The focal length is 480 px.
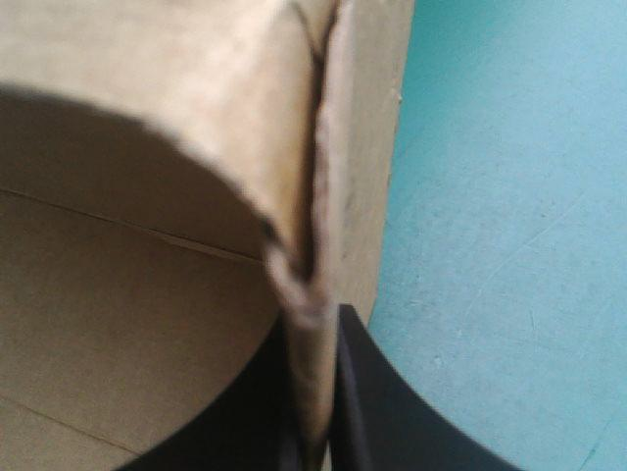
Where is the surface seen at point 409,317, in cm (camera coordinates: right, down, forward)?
(4.4, 4.8, 22.3)

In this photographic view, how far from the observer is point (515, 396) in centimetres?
20.4

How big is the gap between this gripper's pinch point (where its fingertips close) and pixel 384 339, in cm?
10.5

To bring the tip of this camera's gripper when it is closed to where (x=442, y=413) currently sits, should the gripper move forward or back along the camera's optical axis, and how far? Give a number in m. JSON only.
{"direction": "forward", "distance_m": 0.082}

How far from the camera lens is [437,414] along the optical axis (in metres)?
0.075

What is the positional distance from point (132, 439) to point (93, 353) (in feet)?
0.129

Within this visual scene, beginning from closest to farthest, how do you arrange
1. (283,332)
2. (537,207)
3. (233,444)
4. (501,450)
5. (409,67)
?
(233,444) < (283,332) < (501,450) < (537,207) < (409,67)

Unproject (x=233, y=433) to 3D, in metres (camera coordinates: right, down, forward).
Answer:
(-0.011, 0.031, 0.068)

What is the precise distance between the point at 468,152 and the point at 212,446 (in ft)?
0.740

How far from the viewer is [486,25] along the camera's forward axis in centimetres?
29.6

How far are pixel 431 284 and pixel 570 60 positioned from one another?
159 millimetres

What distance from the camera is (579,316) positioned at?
21.6 centimetres

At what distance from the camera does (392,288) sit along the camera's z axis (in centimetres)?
22.9

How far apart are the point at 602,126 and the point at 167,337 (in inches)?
9.52

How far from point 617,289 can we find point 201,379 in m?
0.188

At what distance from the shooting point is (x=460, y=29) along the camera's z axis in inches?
11.67

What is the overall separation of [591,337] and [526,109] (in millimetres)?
123

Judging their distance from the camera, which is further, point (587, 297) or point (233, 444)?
point (587, 297)

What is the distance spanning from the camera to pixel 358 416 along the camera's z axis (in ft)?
0.239

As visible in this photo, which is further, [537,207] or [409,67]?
[409,67]

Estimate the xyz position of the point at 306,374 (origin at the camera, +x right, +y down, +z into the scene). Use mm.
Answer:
(-1, 29, 88)

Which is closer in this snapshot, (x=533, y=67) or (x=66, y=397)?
(x=66, y=397)

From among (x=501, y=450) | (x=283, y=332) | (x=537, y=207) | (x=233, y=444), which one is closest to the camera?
(x=233, y=444)

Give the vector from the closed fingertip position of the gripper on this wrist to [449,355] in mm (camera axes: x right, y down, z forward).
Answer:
(59, 31, 91)

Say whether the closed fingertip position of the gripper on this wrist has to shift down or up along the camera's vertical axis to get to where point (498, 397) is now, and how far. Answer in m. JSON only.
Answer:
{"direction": "down", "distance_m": 0.045}

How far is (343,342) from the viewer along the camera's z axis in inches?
3.86

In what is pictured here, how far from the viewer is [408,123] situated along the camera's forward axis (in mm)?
270
